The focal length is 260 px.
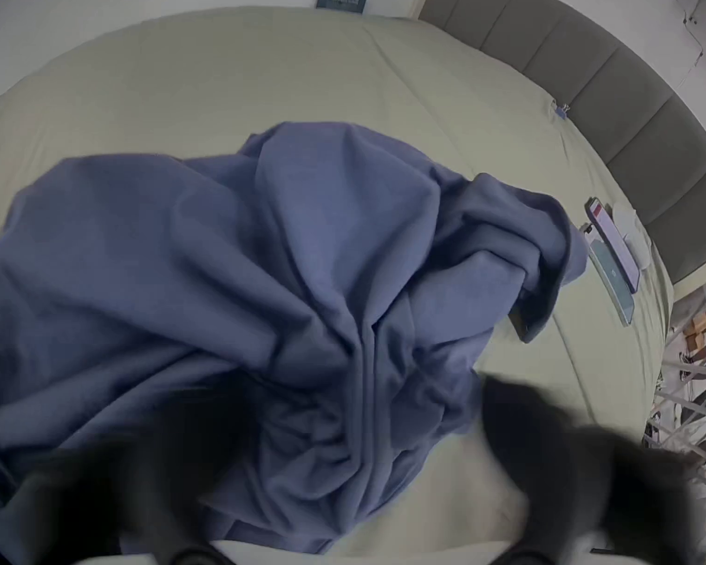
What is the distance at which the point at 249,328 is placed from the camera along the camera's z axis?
0.12 meters

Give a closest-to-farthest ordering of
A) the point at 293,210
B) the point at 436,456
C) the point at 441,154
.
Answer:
the point at 436,456 → the point at 293,210 → the point at 441,154

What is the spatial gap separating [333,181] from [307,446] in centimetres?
15.5

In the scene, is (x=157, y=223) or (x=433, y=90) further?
(x=433, y=90)

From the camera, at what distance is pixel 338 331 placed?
133 millimetres

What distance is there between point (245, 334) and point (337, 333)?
46 millimetres

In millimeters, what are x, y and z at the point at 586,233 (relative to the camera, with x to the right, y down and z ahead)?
(299, -55, 247)

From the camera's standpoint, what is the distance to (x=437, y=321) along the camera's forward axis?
0.14 meters

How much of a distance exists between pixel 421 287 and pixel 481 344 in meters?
0.06

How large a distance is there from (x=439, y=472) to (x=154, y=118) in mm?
310

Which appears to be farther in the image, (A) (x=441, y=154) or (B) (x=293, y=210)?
(A) (x=441, y=154)

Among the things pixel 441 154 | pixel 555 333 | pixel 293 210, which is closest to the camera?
pixel 293 210

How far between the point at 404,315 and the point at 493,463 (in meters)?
0.11

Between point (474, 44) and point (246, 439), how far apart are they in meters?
0.92

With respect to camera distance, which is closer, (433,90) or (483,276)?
(483,276)

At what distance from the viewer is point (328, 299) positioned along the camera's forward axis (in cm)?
13.6

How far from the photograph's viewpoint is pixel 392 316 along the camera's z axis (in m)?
0.14

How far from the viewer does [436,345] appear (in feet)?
0.50

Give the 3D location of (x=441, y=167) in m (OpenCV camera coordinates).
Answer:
(0.073, -0.093, 0.194)

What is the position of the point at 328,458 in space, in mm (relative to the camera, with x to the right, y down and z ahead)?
(-12, 86, 110)

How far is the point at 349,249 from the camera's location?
15.6 cm

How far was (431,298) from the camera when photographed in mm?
143

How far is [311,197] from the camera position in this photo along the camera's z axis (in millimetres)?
152
